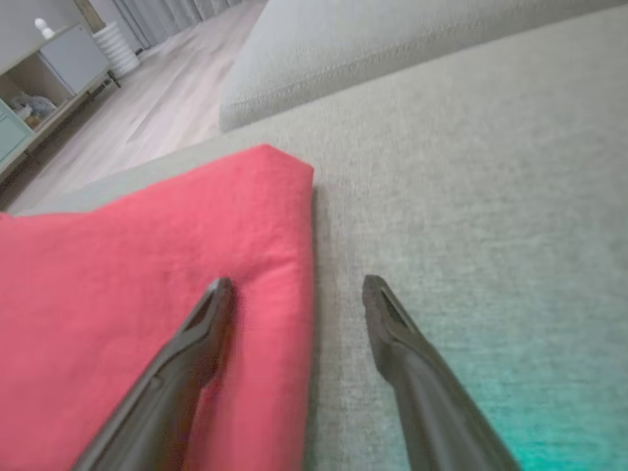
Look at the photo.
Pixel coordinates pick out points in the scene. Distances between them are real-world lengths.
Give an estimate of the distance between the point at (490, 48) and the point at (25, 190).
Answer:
Around 91.7 in.
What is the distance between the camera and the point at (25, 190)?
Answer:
68.0 in from the camera.
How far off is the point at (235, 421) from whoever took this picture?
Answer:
Somewhere near 3.0 in.
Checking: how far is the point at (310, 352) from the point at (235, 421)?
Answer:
Roughly 1.0 in.
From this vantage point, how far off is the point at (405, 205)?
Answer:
The point at (405, 205) sits about 5.1 in away.
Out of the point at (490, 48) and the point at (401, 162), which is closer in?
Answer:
That would be the point at (401, 162).
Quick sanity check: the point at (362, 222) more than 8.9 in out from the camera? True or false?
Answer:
false
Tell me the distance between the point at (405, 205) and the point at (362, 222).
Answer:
~0.7 in
